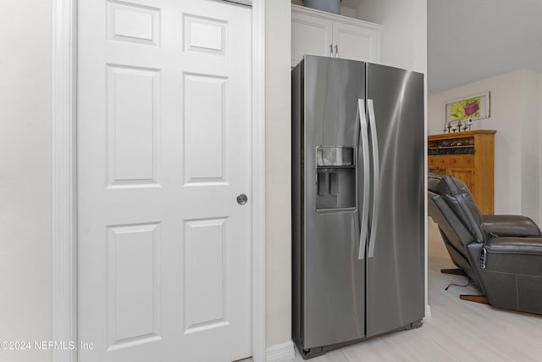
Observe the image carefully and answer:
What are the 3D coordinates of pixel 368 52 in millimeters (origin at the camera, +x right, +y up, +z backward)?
(825, 1079, -2281)

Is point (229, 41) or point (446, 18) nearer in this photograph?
point (229, 41)

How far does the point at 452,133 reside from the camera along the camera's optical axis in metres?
5.01

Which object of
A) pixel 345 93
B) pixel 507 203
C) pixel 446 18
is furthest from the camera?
pixel 507 203

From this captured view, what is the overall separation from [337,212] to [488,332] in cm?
143

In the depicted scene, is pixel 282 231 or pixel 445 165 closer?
pixel 282 231

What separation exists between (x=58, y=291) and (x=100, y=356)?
419 mm

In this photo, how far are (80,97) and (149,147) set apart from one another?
0.38 meters

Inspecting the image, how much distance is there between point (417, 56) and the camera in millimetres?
2031

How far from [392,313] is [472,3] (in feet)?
9.25

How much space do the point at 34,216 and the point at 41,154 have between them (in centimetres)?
28

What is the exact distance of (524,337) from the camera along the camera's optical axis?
5.99ft

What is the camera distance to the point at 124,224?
139cm

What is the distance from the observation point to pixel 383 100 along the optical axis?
1740 millimetres

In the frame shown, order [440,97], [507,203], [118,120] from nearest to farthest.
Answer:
[118,120] < [507,203] < [440,97]

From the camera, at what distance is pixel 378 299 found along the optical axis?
1755 millimetres

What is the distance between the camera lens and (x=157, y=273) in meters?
1.46

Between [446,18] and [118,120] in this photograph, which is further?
[446,18]

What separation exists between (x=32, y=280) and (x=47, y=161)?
1.76 feet

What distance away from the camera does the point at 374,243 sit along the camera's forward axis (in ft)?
5.67

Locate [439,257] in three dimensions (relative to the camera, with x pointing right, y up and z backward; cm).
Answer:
(213, -96, -340)

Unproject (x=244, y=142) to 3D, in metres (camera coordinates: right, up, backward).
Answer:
(-0.16, 0.23, -1.62)

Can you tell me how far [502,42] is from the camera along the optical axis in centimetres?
337
